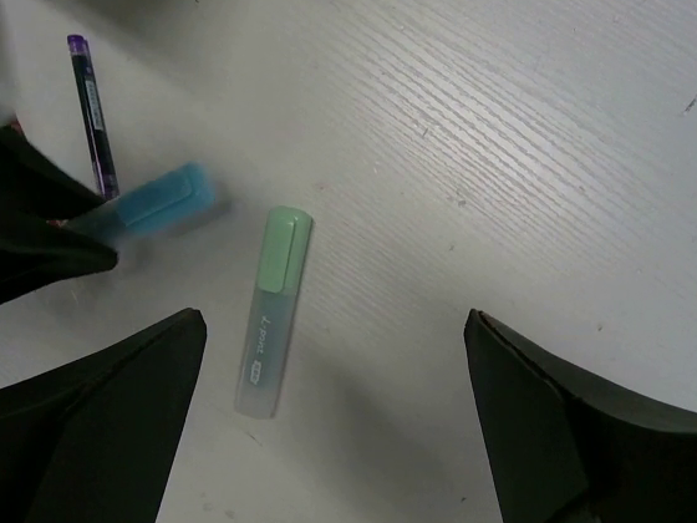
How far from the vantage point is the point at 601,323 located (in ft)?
0.771

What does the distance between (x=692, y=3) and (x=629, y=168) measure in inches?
3.06

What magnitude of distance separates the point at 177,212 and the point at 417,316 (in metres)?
0.133

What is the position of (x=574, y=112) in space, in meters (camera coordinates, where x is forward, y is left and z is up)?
(0.233, -0.109, 0.072)

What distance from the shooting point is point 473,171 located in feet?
0.807

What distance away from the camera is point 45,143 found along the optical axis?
0.308m

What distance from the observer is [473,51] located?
24.3 centimetres

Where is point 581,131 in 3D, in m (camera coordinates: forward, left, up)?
(0.233, -0.113, 0.063)

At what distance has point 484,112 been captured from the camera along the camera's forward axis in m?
0.243

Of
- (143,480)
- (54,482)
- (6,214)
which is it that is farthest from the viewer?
(6,214)

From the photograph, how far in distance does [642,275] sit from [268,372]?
0.197 m

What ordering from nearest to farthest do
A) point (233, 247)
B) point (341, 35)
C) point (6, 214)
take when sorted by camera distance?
point (6, 214) → point (341, 35) → point (233, 247)

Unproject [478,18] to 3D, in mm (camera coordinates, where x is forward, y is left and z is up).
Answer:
(241, -65, 121)

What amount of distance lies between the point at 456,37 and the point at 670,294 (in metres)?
0.163

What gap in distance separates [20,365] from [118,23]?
22.9cm

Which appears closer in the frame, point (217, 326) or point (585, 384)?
point (585, 384)

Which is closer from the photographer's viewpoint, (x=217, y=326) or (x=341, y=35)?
(x=341, y=35)

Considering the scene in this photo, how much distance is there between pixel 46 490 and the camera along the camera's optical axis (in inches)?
2.92

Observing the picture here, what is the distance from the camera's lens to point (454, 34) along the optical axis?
245 millimetres

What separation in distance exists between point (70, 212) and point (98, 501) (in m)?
0.195

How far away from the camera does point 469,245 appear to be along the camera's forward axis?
248 mm

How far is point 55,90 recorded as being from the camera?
0.304 m

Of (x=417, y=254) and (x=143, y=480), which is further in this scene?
(x=417, y=254)
